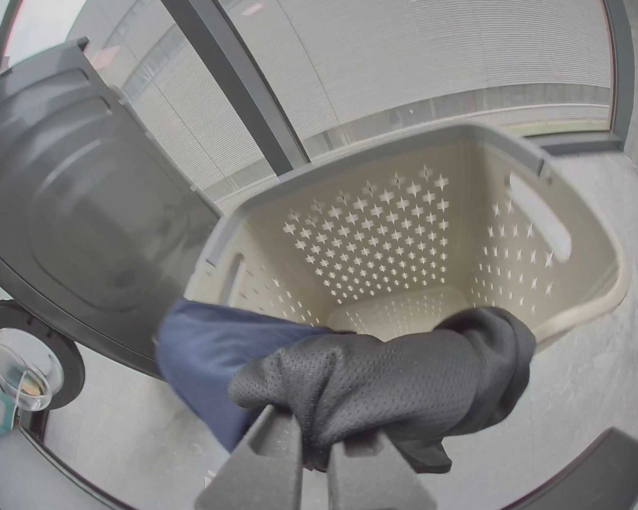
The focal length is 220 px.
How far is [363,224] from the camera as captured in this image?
0.331m

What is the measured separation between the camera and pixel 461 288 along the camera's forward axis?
397 mm

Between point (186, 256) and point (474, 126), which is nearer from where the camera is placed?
point (474, 126)

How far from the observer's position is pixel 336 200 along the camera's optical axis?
0.303 meters

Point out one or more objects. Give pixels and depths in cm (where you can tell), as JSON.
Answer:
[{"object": "cream laundry basket", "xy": [583, 275]}, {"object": "black perforated garment", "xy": [400, 378]}, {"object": "navy garment", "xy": [201, 357], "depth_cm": 13.9}]

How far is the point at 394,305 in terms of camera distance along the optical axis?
468mm

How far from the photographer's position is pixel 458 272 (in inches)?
14.77

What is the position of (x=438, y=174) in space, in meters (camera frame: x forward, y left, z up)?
(0.255, -0.158, 0.107)

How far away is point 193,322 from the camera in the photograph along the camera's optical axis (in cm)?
17.7

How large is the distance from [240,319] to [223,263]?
86mm

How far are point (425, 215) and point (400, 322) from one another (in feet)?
0.817

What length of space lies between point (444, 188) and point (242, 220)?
0.293 meters

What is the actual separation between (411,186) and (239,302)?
28.4 cm

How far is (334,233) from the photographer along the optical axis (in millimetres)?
350

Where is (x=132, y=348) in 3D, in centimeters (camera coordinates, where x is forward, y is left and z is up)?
(25.8, 30.2, -15.1)

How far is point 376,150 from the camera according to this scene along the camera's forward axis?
246 millimetres

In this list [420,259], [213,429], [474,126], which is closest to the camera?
[213,429]

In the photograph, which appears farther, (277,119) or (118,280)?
(277,119)
